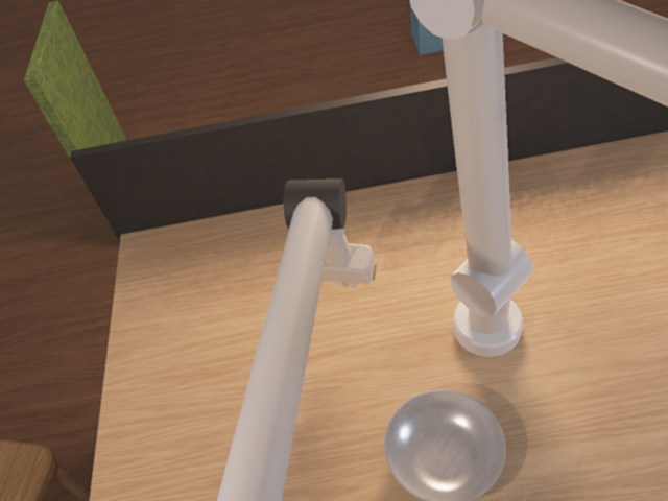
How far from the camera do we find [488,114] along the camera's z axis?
736 millimetres

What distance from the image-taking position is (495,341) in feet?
3.362

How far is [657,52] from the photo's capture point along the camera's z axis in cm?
54.6

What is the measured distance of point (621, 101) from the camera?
1247 millimetres

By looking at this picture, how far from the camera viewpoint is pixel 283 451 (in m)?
0.529

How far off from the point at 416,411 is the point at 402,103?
551 mm

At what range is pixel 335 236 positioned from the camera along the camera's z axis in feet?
2.842

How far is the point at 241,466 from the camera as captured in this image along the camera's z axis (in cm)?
50.7

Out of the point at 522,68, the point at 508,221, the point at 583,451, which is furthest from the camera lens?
the point at 522,68

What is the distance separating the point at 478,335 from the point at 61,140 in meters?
1.449

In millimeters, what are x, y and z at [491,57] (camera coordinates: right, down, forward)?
(167, -205, 690)

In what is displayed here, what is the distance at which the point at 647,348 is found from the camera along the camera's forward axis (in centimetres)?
102.1

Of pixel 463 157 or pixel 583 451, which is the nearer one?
pixel 463 157

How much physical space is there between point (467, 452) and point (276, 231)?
569 millimetres

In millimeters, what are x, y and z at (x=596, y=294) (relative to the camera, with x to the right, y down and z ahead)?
(443, 75, 1096)

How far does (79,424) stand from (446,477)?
1.312 metres
